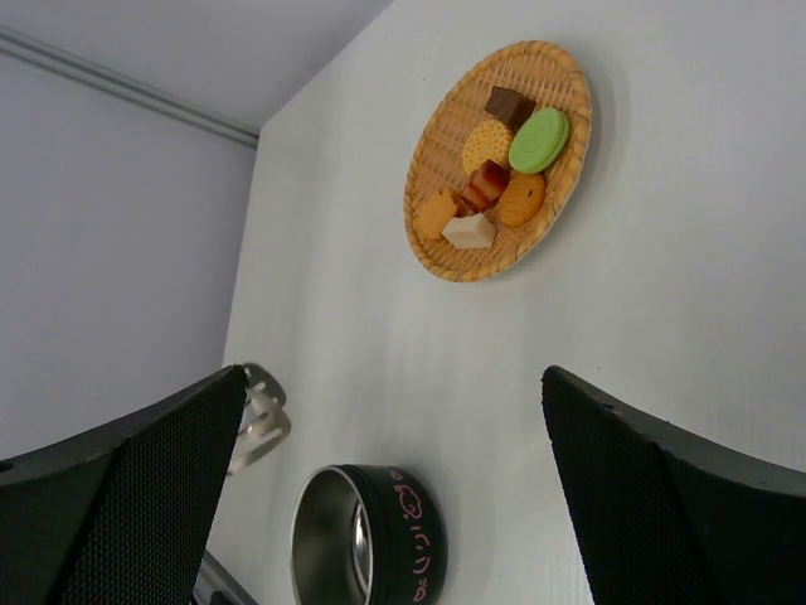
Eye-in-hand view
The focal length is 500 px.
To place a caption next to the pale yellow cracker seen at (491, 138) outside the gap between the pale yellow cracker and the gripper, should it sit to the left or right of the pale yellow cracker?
Right.

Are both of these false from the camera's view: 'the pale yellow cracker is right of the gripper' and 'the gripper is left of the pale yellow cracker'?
No.

